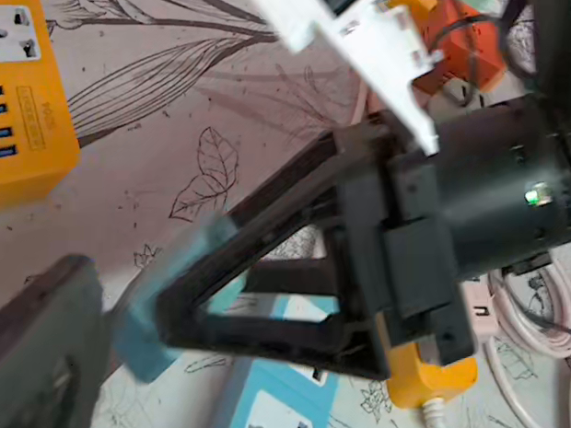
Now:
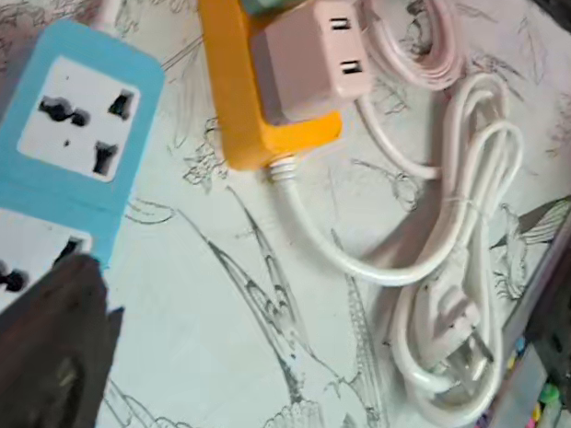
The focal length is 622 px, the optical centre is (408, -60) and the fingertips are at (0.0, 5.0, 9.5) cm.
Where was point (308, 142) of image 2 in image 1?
[452, 384]
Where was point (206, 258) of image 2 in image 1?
out of view
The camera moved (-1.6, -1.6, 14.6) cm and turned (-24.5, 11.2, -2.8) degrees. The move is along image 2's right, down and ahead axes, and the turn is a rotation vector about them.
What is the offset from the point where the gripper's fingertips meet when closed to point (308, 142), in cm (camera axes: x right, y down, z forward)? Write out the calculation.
Same point in image 1: (452, 384)
Lens distortion: small, but non-square pixels can throw off triangulation
Depth ≈ 28.4 cm
Right of the camera ≈ -4.5 cm
Down from the camera ≈ 8.6 cm
Offset = (right, down, depth) − fingertips = (-4.5, 8.6, 28.4) − (0.0, 5.0, 9.5) = (-4.5, 3.6, 18.9) cm
Is that point where the fingertips would close? no
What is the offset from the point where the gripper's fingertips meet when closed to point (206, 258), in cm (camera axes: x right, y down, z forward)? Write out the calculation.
Same point in image 1: out of view, so can't triangulate
Depth ≈ 26.1 cm
Right of the camera ≈ -8.5 cm
Down from the camera ≈ 12.5 cm
Offset = (right, down, depth) − fingertips = (-8.5, 12.5, 26.1) − (0.0, 5.0, 9.5) = (-8.5, 7.5, 16.6) cm
Is that point where the fingertips would close? no
